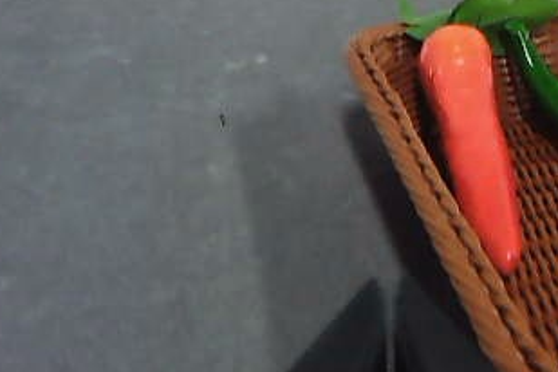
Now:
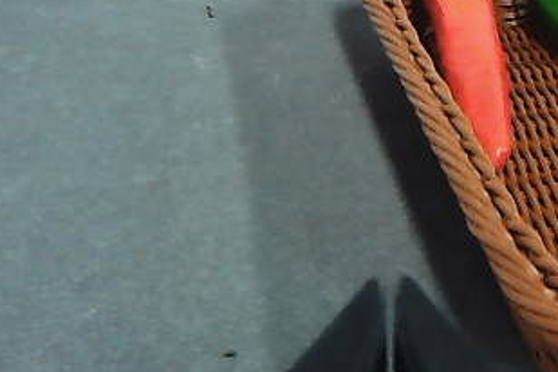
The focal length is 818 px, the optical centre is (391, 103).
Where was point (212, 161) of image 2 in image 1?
[228, 275]
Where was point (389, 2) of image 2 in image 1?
[395, 113]
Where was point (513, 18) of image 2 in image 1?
[518, 113]
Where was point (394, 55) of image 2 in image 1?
[402, 167]
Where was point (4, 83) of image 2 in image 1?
[26, 204]
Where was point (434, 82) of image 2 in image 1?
[441, 195]
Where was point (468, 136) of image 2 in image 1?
[476, 251]
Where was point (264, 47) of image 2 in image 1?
[276, 154]
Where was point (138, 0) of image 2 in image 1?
[153, 112]
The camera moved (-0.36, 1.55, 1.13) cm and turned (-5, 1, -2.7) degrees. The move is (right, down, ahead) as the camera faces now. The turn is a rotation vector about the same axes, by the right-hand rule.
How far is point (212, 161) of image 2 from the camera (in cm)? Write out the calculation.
Match in image 1: (228, 275)
Lens distortion: small
Corrected for the turn = (228, 275) rotated by (5, -1, 2.7) degrees = (209, 194)
Parallax in y = 194 - 161 = 33 px
Pixels from centre = 194 - 103 = 91 px
Depth = (focal length * move down - pixels from centre * move ahead) / parallax = (818 * 1.55 - 91 * 1.13) / 33 = (1267.9 - 102.83) / 33 = 1165.07 / 33 = 35.3 cm
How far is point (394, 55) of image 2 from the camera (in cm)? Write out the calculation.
Match in image 1: (402, 167)
Lens distortion: small
Corrected for the turn = (402, 167) rotated by (5, -1, 2.7) degrees = (386, 96)
Parallax in y = 96 - 55 = 41 px
Pixels from centre = 96 - 103 = -7 px
Depth = (focal length * move down - pixels from centre * move ahead) / parallax = (818 * 1.55 - (-7) * 1.13) / 41 = (1267.9 - (-7.91)) / 41 = 1275.81 / 41 = 31.1 cm
